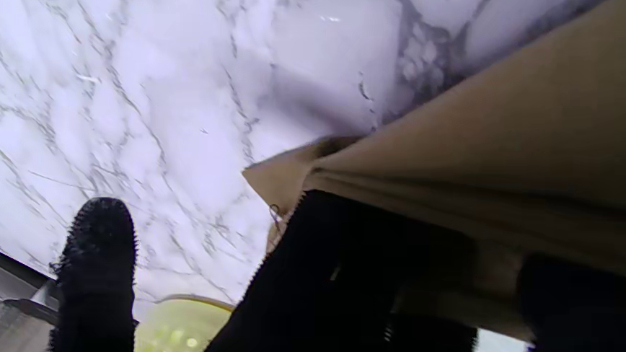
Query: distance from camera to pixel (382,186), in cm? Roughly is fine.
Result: 11
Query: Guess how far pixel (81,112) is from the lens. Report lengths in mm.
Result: 226
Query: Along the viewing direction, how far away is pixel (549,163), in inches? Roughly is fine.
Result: 4
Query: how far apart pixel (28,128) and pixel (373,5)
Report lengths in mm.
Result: 244
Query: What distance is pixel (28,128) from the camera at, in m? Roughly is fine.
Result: 0.25
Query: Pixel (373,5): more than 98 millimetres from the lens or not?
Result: Yes
